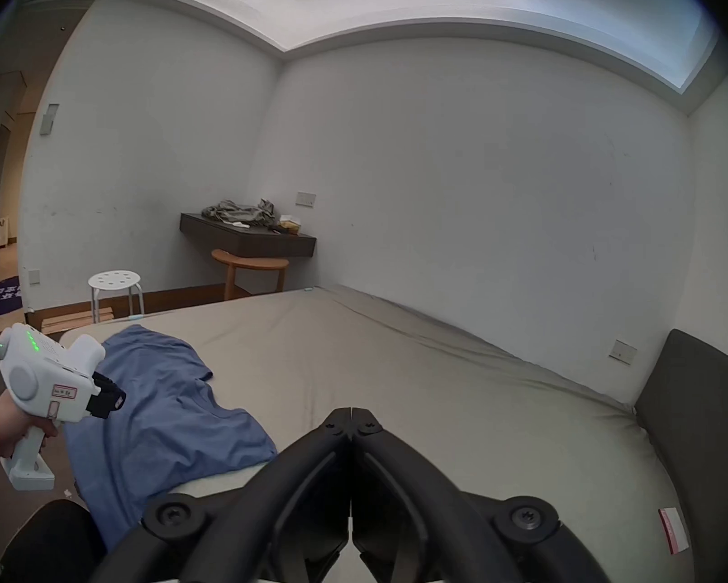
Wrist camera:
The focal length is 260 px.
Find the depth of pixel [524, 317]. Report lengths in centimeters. 115 cm.
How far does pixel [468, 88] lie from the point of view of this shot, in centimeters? 112 cm.
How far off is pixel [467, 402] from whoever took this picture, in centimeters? 70 cm.
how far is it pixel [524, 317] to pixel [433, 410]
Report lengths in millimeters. 834 mm.
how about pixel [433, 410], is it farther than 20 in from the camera Yes.
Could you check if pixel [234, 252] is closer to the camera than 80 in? Yes.
